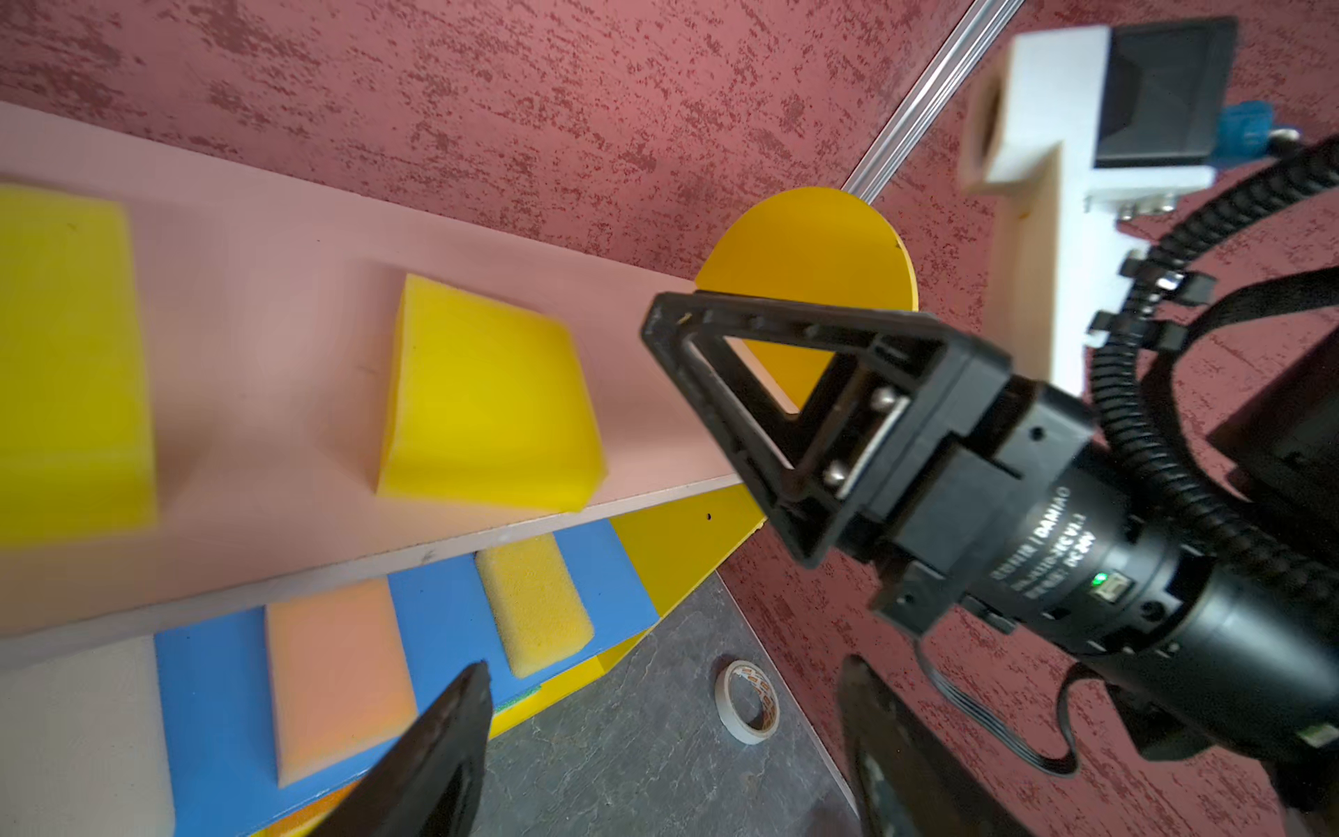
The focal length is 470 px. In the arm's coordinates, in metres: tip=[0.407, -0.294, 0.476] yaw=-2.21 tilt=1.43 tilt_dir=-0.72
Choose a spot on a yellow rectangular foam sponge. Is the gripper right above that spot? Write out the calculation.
Yellow rectangular foam sponge: pixel (485, 405)
Where the gripper would land: (549, 789)
Offset right in the image ≈ -0.053 m
Offset up in the image ≈ 0.089 m
Image right, in the arm's axes = (cos(yaw), sin(yaw)) = (cos(-2.21), sin(-2.21)) = (-0.597, -0.803)
Image up, in the arm's axes = (-sin(yaw), cos(yaw)) = (0.803, -0.597)
Move = offset right × image right + offset up × image up = -0.053 × (-0.597, -0.803) + 0.089 × (0.803, -0.597) = (0.103, -0.011) m
Target = tip + move = (0.407, -0.294) + (0.103, -0.011) = (0.510, -0.305) m
Length of the move = √(0.103² + (-0.011)²) = 0.104 m
Lined up (within 0.02 m)? 0.104 ≥ 0.02, so no
